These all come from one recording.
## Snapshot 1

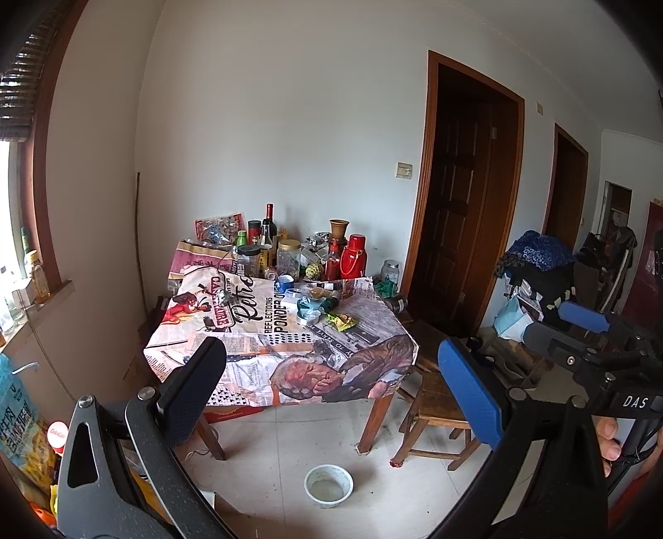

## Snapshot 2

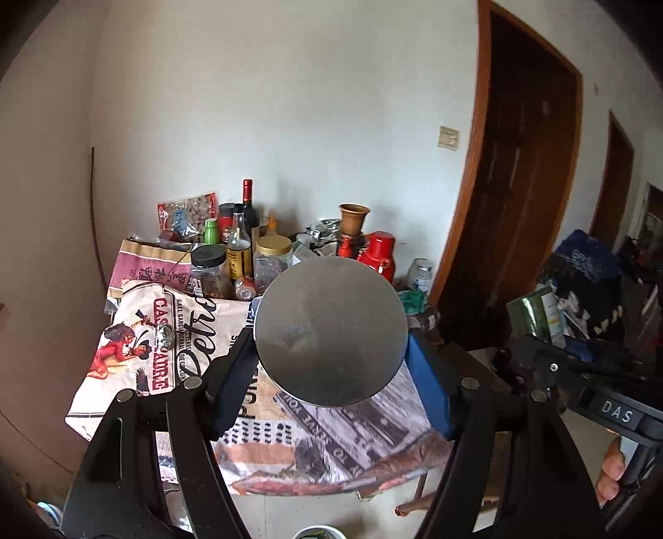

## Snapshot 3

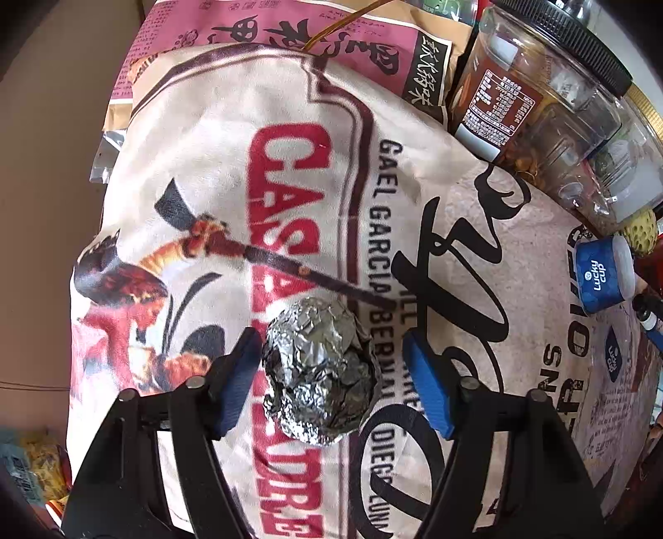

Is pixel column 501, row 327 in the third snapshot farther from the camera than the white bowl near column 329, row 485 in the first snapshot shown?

No

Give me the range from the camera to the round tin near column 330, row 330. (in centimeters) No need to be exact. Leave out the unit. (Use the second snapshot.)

11

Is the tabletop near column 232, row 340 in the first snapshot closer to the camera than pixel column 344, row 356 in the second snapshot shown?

No

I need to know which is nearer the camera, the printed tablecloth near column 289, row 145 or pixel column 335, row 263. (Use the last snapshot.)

printed tablecloth near column 289, row 145

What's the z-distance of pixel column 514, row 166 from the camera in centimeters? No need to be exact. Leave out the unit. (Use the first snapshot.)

136

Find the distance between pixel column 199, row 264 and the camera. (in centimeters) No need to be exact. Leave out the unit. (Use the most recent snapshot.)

12

